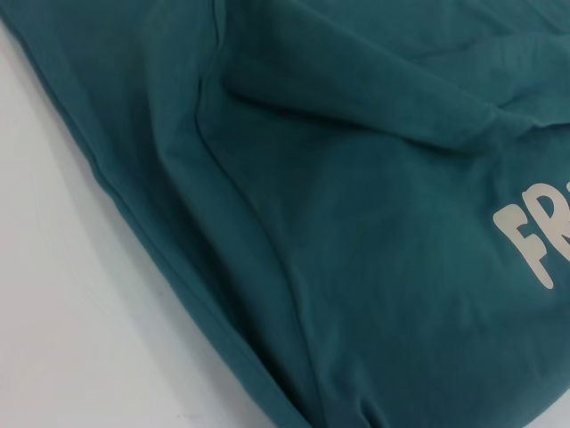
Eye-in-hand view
Does the spot at [491, 274] or the spot at [455, 386] sit farther from the camera? spot at [491, 274]
The spot at [185, 319] is how far from the camera, in cm? Leave out the unit. 21.0
Compare the spot at [505, 151] with the spot at [159, 266]: which one is closer to the camera? spot at [159, 266]
The spot at [396, 300] closer than 50 cm to the lens? Yes
